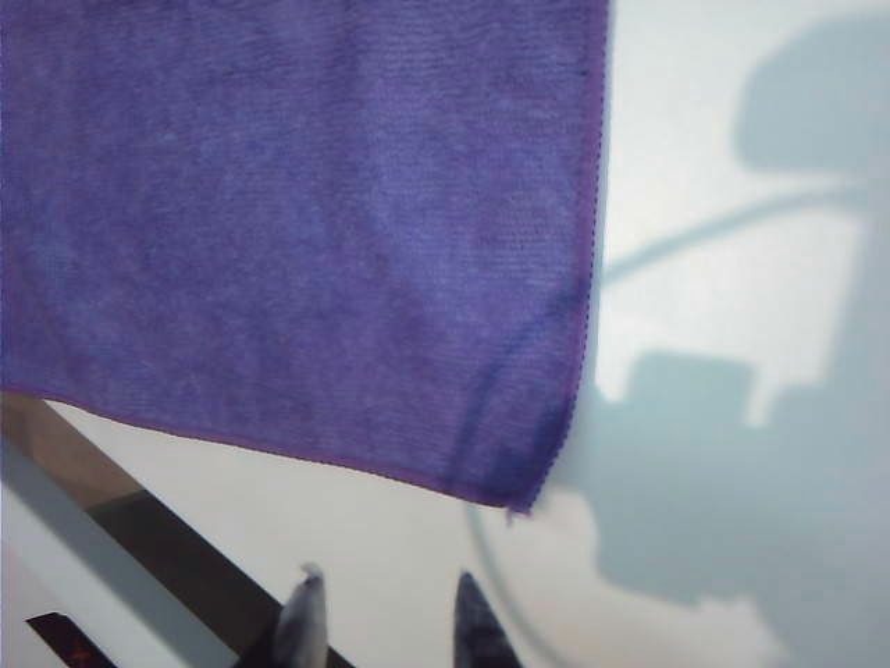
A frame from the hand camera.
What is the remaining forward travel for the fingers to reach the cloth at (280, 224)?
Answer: Approx. 12.3 centimeters.
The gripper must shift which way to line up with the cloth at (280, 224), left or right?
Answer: Left.
